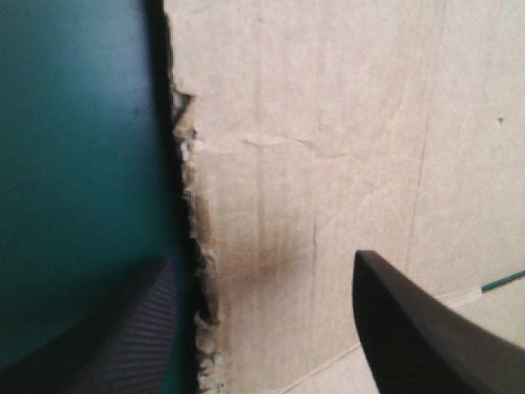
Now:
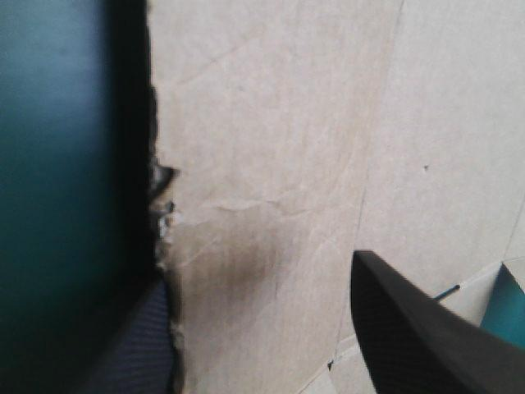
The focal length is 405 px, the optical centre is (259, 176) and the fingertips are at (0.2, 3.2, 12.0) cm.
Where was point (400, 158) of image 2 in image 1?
[467, 108]
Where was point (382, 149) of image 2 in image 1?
[444, 97]
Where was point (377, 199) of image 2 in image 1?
[441, 153]
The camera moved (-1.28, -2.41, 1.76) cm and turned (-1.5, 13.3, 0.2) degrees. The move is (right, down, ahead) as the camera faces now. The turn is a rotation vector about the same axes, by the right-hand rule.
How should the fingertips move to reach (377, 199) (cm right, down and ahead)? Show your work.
Match in image 1: (441, 153)
Lens distortion: small
Corrected for the turn = (441, 153) rotated by (1.5, -13.3, -0.2) degrees = (337, 144)
Parallax in y = 144 − 199 = -55 px
Pixels from centre = 144 − 176 = -32 px
Depth = (focal length × move down − pixels from centre × move ahead) ÷ parallax = (405 × (-2.41) − (-32) × 1.76) ÷ (-55) = (-976.05 − (-56.32)) ÷ (-55) = -919.73 ÷ (-55) = 16.7 cm
Right of the camera = (x − centre x) × depth ÷ focal length = (377 − 259) × 16.7 ÷ 405 = 4.9 cm
Down from the camera = (y − centre y) × depth ÷ focal length = (199 − 176) × 16.7 ÷ 405 = 0.9 cm
Offset = (right, down, depth) − fingertips = (4.9, 0.9, 16.7) − (0.2, 3.2, 12.0) = (4.7, -2.3, 4.7) cm
Would closing now pinch that exact spot? no
